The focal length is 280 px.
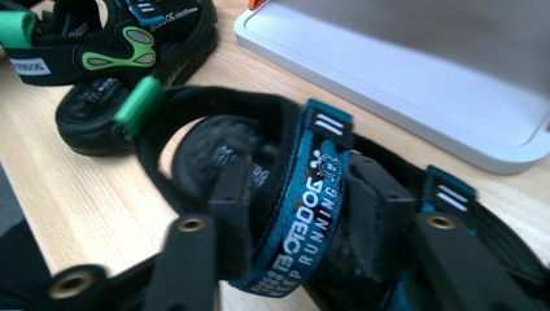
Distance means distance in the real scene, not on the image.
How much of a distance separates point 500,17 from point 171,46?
24.2cm

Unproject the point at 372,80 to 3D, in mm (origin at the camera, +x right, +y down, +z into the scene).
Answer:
(67, -51, 191)

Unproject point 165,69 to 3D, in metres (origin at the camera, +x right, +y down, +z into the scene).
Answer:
(-0.084, -0.066, 0.217)

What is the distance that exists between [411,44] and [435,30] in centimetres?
2.2

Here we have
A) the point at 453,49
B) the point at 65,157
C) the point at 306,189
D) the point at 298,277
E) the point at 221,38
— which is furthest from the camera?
the point at 221,38

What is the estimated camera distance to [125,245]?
17.3 cm

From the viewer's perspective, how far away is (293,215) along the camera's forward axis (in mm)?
96

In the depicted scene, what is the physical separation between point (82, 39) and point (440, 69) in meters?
0.225

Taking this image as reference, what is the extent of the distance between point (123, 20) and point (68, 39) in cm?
3.8

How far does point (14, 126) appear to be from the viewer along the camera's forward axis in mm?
253

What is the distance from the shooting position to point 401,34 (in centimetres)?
20.8

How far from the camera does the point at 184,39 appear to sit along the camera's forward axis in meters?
0.230

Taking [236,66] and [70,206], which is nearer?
[70,206]

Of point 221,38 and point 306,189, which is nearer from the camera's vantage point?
point 306,189

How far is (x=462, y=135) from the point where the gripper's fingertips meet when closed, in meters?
0.106

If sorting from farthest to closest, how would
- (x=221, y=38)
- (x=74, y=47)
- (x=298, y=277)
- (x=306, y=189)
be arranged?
1. (x=221, y=38)
2. (x=74, y=47)
3. (x=298, y=277)
4. (x=306, y=189)

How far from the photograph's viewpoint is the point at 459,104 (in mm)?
168

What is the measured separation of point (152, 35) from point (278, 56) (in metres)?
0.094

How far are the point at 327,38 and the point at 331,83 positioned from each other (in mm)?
49

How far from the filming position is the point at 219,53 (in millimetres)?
251

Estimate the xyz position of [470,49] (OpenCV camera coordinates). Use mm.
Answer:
(131, -71, 188)

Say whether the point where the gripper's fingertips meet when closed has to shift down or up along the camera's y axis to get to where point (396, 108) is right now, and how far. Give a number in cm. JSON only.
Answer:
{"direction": "up", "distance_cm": 3.6}

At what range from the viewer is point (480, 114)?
162mm

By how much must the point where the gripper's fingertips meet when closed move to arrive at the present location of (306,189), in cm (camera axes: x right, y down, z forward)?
(0.0, 0.3, -3.1)

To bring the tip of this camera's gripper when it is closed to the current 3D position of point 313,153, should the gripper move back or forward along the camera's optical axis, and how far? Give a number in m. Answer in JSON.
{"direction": "back", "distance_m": 0.028}

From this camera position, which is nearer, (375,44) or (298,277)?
(298,277)

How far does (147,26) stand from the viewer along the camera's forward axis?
0.643ft
